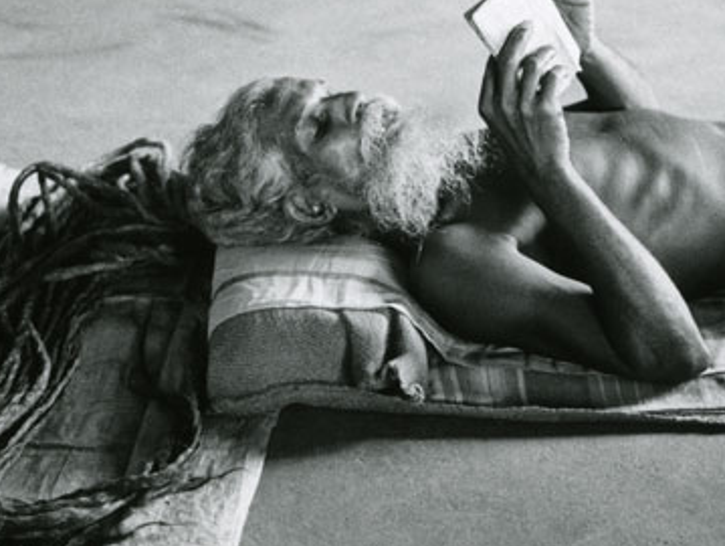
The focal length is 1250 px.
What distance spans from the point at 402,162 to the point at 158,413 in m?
0.64

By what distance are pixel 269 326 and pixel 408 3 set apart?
2.28 metres

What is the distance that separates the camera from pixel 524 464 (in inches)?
86.4

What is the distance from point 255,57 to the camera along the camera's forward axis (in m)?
3.87

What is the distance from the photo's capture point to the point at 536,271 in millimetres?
2117

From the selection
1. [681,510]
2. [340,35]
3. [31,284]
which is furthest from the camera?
[340,35]

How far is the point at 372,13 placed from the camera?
4160mm

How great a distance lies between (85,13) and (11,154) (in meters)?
1.08

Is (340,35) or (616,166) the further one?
(340,35)

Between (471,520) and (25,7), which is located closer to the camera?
(471,520)

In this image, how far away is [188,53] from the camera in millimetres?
3906

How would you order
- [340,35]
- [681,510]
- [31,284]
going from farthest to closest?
[340,35]
[31,284]
[681,510]

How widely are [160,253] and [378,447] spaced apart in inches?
26.9

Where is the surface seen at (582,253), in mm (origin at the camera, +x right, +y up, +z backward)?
(364, 32, -2052)

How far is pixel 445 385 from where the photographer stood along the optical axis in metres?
2.27

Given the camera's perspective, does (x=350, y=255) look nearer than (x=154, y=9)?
Yes

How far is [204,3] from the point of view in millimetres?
4281

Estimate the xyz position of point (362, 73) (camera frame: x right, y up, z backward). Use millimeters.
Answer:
(0, 600, -3738)

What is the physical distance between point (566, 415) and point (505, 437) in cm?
12

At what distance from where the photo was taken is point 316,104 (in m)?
2.25

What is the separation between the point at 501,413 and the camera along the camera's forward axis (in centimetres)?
225

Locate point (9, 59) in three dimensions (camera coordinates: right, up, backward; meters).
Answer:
(-1.09, 0.66, -3.88)

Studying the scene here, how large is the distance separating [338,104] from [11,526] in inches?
35.1
